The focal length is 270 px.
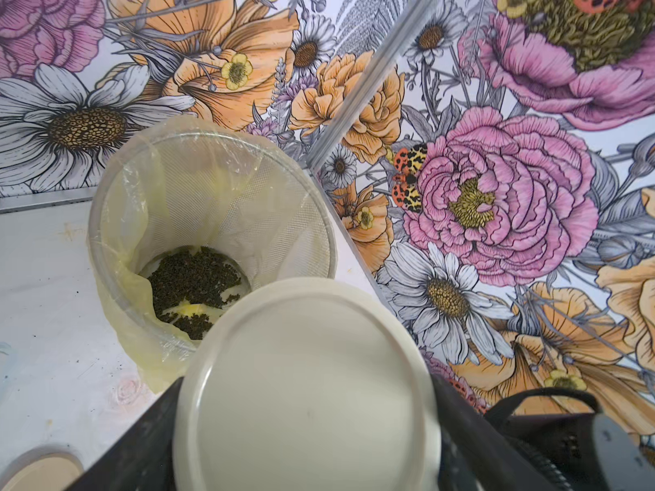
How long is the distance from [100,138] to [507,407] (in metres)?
0.63

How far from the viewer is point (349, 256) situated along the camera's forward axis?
2.558 feet

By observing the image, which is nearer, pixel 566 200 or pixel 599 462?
pixel 599 462

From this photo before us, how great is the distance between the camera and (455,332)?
0.72m

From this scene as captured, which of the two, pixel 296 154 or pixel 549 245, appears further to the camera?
pixel 296 154

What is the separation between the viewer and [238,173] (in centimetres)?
38.8

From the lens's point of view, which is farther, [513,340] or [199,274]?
[513,340]

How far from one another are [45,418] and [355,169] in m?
0.77

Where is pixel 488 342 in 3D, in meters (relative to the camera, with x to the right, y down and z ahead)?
(0.372, 0.209, 0.669)

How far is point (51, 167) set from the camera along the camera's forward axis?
0.43 meters

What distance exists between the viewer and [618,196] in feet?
1.53

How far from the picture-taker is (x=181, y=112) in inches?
19.19

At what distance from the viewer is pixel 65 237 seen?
43.5cm

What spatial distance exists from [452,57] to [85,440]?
2.829ft

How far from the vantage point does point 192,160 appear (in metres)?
0.35

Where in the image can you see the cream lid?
(305, 391)

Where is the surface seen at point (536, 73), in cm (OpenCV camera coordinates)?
(36.1, -27.9, 49.3)

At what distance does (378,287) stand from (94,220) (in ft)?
2.40
